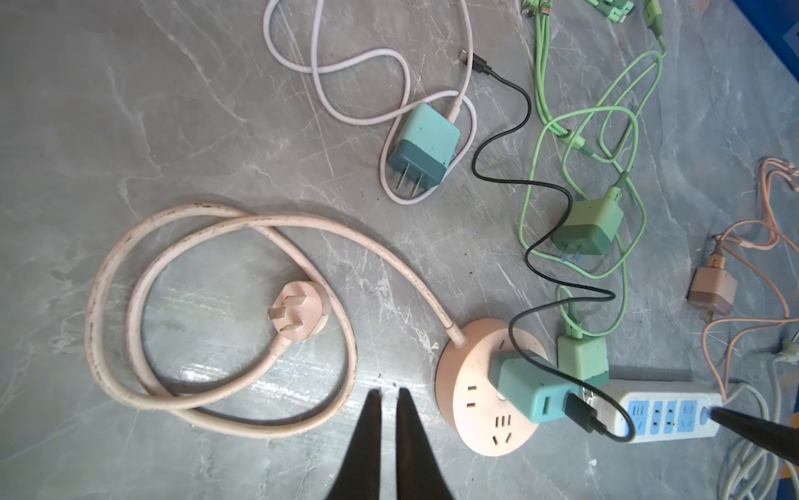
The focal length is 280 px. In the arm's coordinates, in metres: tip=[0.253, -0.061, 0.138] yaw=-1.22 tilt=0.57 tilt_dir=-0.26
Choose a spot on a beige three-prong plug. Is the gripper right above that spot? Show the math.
Beige three-prong plug: pixel (298, 310)
Where the gripper would land: (337, 318)
Error right in the image: about -0.027 m
Error up in the image: about 0.010 m
Image right, in the arm's axes = (cos(yaw), sin(yaw)) = (cos(-1.22), sin(-1.22)) = (0.344, -0.939)
Image up, in the arm's axes = (-sin(yaw), cos(yaw)) = (0.939, 0.344)
Move = error right * image right + error up * image up = -0.027 * (0.344, -0.939) + 0.010 * (0.939, 0.344) = (0.000, 0.029) m
Target = tip + move = (0.253, -0.061) + (0.000, 0.029) = (0.253, -0.032) m
Distance to move = sqrt(0.000^2 + 0.029^2) = 0.029 m
Lined up (within 0.02 m)? 0.029 >= 0.02, so no
